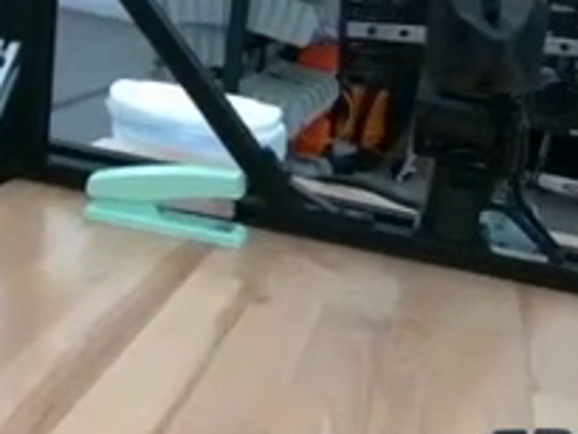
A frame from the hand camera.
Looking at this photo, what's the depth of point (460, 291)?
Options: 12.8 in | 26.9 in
26.9 in
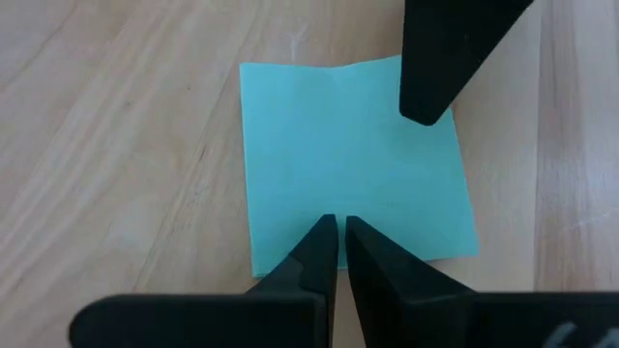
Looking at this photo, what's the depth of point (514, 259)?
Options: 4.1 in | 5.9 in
4.1 in
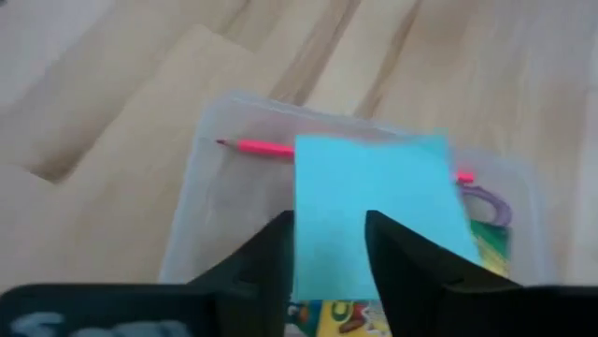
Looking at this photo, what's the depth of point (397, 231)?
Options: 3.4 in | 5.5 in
3.4 in
